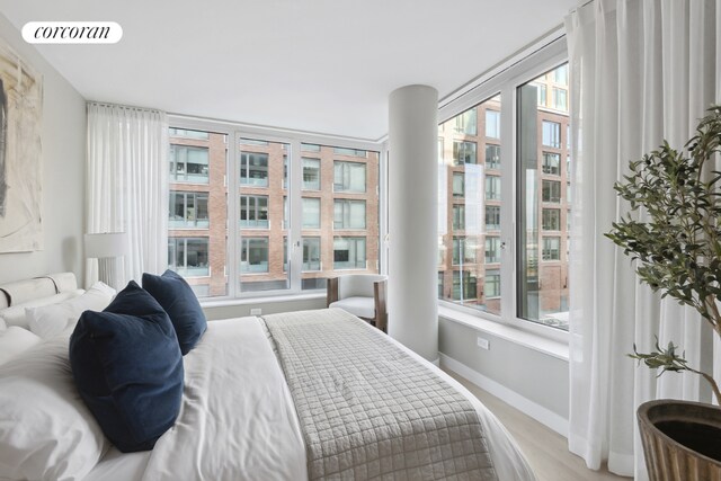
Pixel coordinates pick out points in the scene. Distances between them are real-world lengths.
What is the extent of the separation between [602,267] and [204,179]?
4016 mm

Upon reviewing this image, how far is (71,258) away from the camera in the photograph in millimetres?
3000

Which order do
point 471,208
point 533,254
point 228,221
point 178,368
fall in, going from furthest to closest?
point 228,221 → point 471,208 → point 533,254 → point 178,368

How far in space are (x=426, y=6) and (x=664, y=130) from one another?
57.6 inches

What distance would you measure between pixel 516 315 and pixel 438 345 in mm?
878

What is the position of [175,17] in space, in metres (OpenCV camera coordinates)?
(-1.18, -1.42, 2.09)

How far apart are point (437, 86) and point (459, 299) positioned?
7.12 ft

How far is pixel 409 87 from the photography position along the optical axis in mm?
3043

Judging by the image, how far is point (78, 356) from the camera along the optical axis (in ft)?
3.37

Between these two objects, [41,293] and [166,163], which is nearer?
[41,293]

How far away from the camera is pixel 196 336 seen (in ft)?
6.38

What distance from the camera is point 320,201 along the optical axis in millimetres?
4594

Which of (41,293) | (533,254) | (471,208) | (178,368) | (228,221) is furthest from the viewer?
(228,221)

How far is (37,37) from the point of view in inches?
87.2

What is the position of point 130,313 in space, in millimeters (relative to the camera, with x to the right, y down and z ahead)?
(-924, 294, 1312)

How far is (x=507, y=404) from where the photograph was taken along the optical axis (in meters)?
2.52

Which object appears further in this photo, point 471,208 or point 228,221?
point 228,221

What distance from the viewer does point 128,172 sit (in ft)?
11.3

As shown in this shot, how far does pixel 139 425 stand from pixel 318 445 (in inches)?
22.2

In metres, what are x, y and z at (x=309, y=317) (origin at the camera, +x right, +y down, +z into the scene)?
(-0.40, 0.60, 2.58)

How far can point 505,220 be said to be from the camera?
2.89 meters

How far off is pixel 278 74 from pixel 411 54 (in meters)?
1.14

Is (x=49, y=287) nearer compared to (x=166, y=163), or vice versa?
(x=49, y=287)
